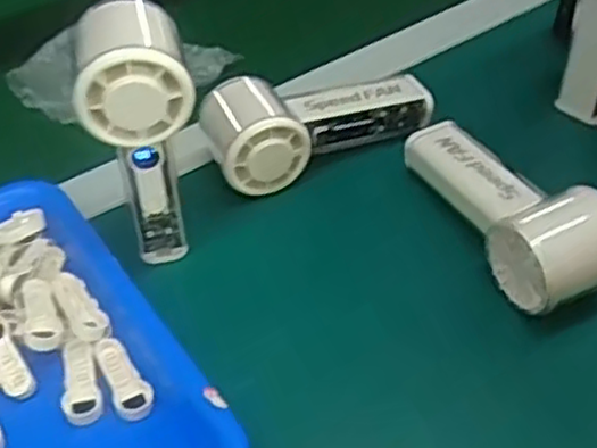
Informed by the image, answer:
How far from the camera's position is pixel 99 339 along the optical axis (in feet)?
1.471

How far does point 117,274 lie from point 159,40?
131 millimetres

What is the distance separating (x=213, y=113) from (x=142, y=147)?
0.115 m

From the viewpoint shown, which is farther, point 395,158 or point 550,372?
point 395,158

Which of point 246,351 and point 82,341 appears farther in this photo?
point 246,351

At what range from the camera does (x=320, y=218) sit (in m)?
0.533

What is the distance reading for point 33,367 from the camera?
0.436 metres

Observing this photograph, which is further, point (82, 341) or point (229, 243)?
point (229, 243)

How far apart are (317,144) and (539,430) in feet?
0.725

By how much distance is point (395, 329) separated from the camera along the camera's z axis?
49.1 cm

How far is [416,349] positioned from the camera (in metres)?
0.484

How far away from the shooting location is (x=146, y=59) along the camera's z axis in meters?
0.399

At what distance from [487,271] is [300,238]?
0.117 metres

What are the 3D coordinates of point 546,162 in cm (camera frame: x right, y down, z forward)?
(17.8, -4.5, 60.4)

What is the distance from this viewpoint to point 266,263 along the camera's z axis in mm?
520

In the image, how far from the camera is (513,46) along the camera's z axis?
0.655m

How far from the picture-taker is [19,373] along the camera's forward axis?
1.424 feet

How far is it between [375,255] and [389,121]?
0.348 feet

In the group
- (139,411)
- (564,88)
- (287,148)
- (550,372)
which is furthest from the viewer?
(564,88)

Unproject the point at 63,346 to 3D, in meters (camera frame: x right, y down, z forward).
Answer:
(-0.125, 0.065, 0.443)

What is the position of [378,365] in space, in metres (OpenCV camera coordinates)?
(0.046, 0.083, 0.488)

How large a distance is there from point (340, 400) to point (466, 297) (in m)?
0.095

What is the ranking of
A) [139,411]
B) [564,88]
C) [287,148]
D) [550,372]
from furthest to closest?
[564,88] → [287,148] → [550,372] → [139,411]
